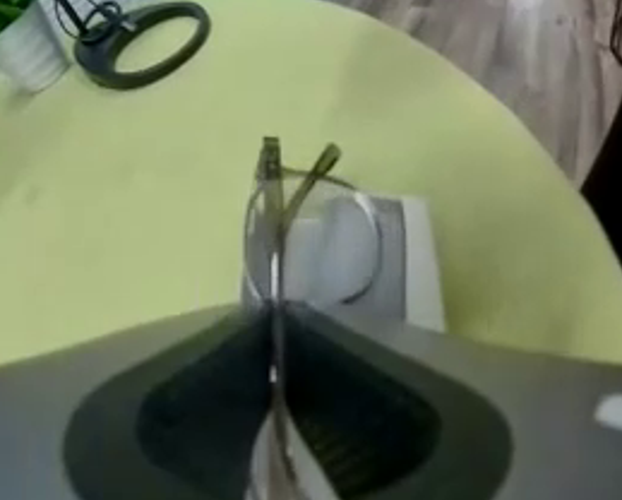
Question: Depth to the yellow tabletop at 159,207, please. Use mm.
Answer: The depth is 249 mm.

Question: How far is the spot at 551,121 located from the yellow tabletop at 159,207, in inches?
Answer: Somewhere around 43.5 in.

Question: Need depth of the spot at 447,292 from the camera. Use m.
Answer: Depth: 0.190 m.

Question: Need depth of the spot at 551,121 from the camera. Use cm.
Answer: The depth is 92.9 cm.

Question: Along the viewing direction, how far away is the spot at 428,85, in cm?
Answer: 23.9 cm from the camera.

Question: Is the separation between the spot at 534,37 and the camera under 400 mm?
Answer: No.

